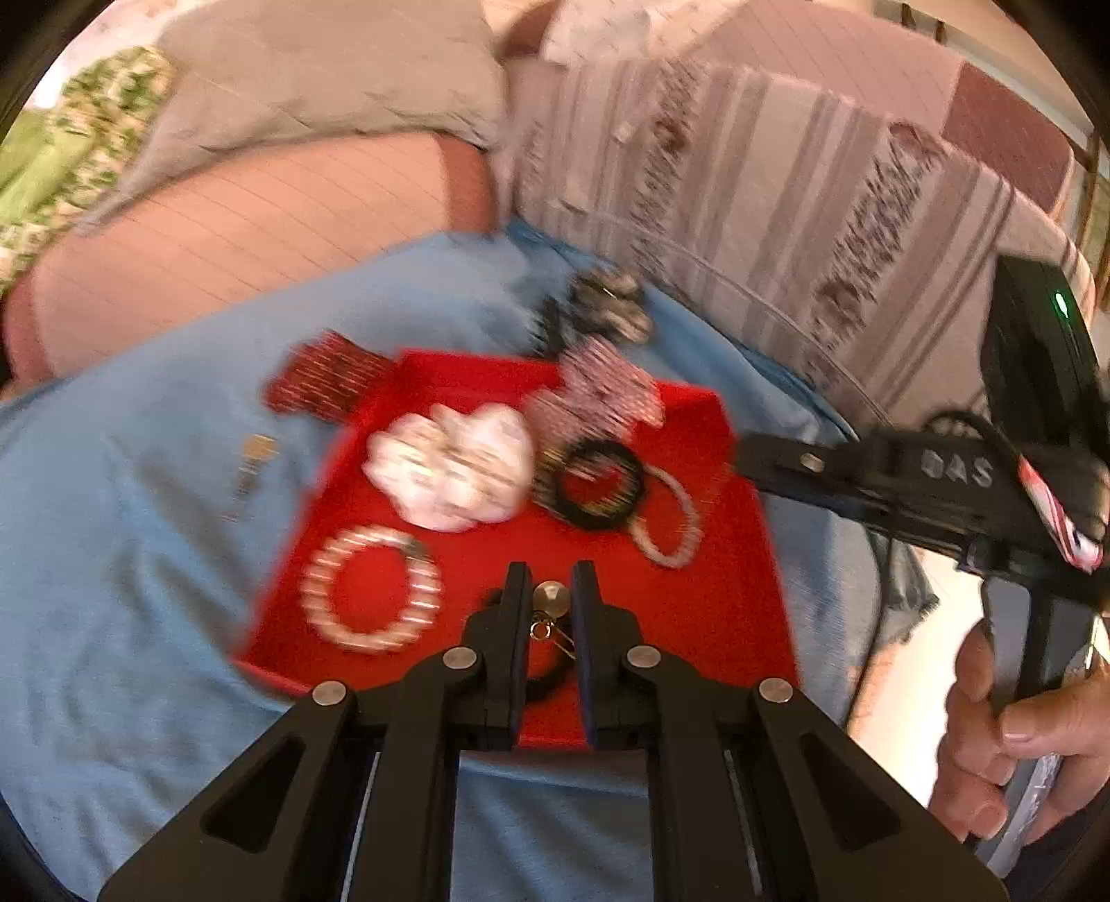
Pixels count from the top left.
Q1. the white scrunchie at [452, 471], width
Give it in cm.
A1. About 9.0 cm.

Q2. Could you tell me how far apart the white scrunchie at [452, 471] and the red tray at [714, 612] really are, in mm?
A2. About 155 mm.

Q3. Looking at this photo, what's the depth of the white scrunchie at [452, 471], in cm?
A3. About 20.5 cm.

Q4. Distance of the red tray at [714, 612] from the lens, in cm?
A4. About 20.6 cm.

